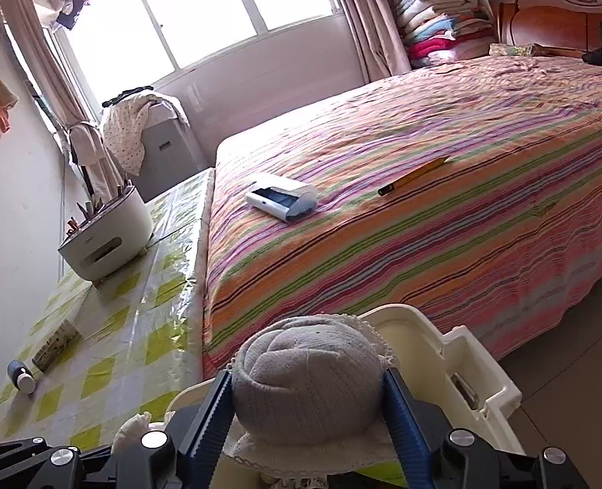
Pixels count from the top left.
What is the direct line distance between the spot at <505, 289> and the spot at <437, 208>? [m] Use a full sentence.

The distance separating the spot at <505, 289> and the spot at <437, 208> is roughly 0.191m.

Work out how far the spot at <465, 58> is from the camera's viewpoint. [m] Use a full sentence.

The distance from the camera to the spot at <465, 58> is 1.877m.

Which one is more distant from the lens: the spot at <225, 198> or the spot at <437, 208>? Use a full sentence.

Comparing the spot at <437, 208> and the spot at <225, 198>, the more distant object is the spot at <225, 198>.

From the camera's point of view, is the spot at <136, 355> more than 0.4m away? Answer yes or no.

No

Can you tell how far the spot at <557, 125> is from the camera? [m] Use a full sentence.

The image puts the spot at <557, 125> at a depth of 0.441m.

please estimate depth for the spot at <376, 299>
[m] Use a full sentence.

From the viewpoint of this photo, the spot at <376, 299> is 0.397m away.

